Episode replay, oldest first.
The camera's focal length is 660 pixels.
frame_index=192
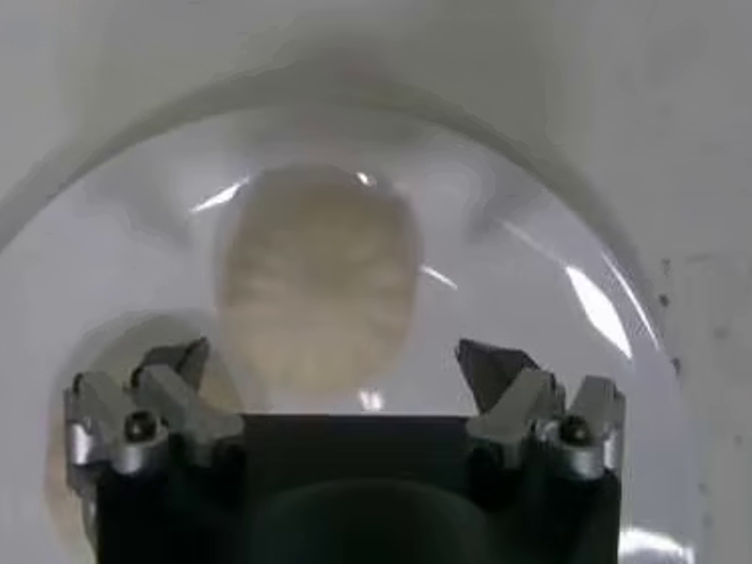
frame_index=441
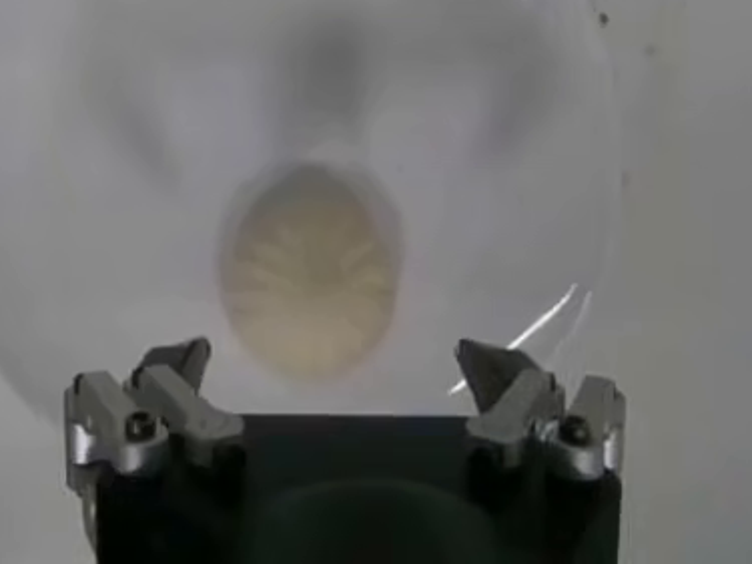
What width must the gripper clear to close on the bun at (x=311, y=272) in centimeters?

Approximately 8.7 centimetres

